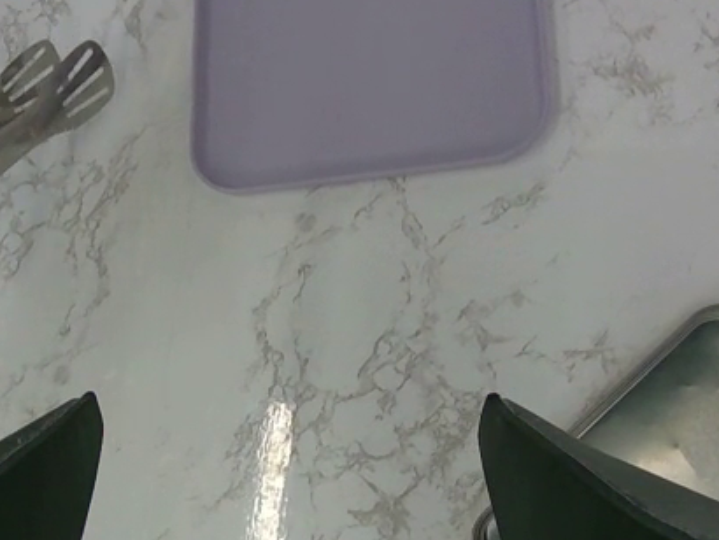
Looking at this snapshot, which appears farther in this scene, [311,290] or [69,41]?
[69,41]

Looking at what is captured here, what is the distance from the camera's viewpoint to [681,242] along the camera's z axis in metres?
0.376

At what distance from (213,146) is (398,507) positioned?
0.256 meters

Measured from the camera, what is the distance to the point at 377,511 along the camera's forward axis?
37.4 cm

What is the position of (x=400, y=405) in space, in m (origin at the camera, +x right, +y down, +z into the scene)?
(0.023, 0.077, 0.386)

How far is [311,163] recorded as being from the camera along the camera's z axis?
0.433 metres

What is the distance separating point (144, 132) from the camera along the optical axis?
18.58 inches

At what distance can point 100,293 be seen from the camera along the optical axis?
0.448 metres

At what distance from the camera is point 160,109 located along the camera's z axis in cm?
47.3

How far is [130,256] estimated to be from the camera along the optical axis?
1.475ft

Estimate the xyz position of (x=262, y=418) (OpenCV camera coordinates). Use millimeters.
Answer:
(-58, 89, 402)

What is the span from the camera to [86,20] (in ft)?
1.670

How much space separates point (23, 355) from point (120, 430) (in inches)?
3.74

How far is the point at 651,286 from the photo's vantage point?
0.374 metres

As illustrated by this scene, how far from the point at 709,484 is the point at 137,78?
43.2 cm

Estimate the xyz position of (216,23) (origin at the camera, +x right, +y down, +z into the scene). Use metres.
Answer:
(-0.099, -0.169, 0.475)

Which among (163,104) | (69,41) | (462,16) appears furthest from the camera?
(69,41)

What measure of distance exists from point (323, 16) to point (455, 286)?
20.0 cm

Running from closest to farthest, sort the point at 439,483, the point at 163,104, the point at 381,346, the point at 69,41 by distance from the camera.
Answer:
1. the point at 439,483
2. the point at 381,346
3. the point at 163,104
4. the point at 69,41

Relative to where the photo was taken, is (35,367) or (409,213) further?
(35,367)

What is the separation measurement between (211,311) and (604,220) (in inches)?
9.26

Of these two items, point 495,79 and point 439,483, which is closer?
point 439,483

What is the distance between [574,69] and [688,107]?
0.211 ft
